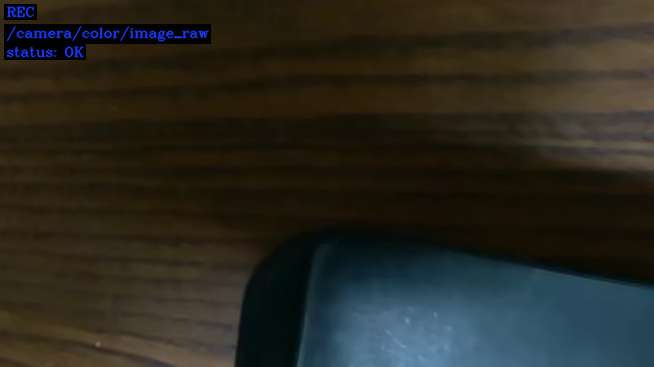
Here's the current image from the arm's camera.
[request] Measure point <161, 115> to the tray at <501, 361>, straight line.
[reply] Around 4.8in, point to point.
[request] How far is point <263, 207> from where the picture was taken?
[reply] Looks like 6.5in.
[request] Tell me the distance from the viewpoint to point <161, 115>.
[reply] I'd say 6.5in.
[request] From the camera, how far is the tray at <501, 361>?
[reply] Looks like 6.2in.
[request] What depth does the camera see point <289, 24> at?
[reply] That's 6.3in.
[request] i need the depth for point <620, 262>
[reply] Roughly 6.2in.
